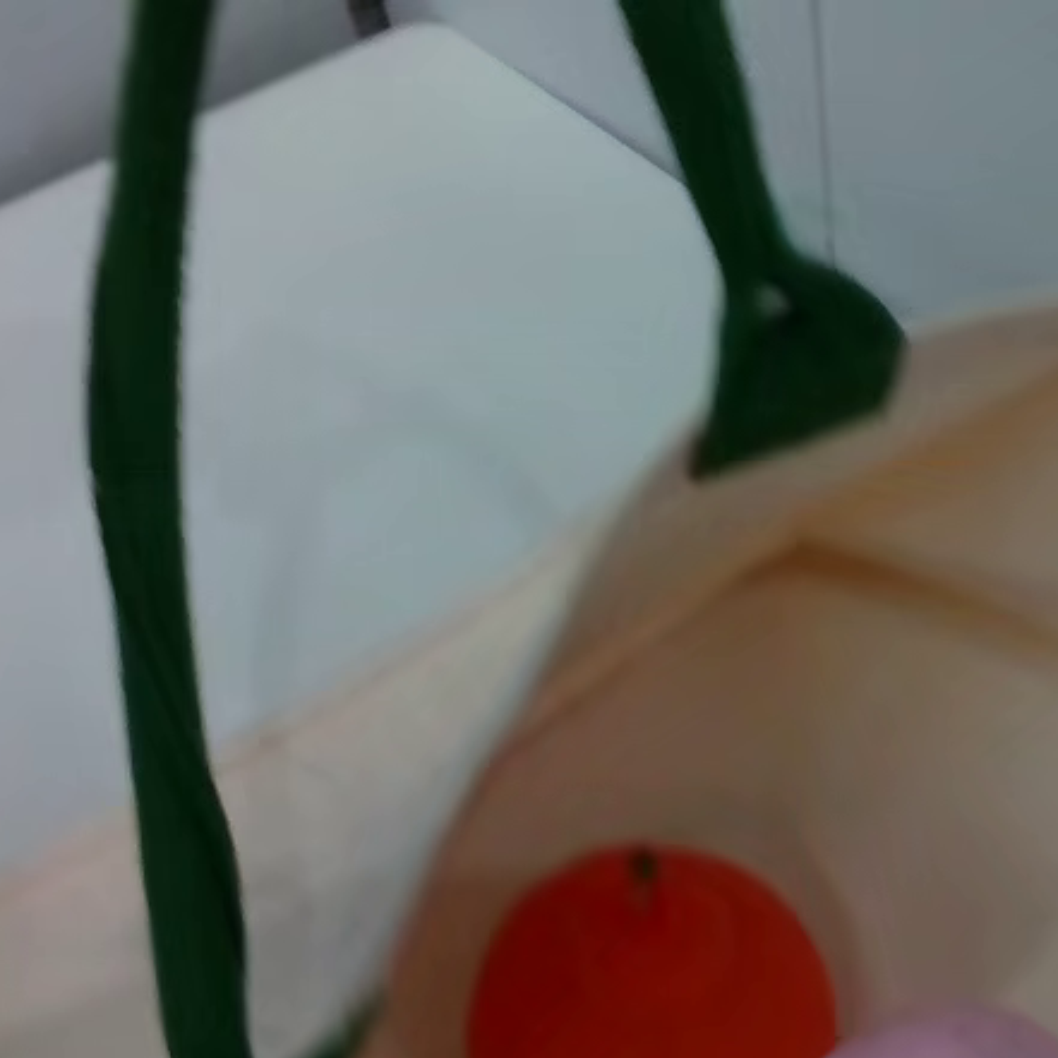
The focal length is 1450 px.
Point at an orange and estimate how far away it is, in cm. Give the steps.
Pixel: (651, 996)
Edge pixels: (471, 999), (833, 999)
Apparent size = 833 - 471 = 362 px
Physical size: about 9.2 cm
Depth = focal length * physical size / apparent size = 1450 * 9.2 / 362 = 36.9 cm
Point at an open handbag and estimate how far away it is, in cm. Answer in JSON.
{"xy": [1004, 720], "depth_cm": 41.1}
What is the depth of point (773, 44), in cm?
53.7
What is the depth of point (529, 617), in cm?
46.5
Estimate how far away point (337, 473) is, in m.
0.531
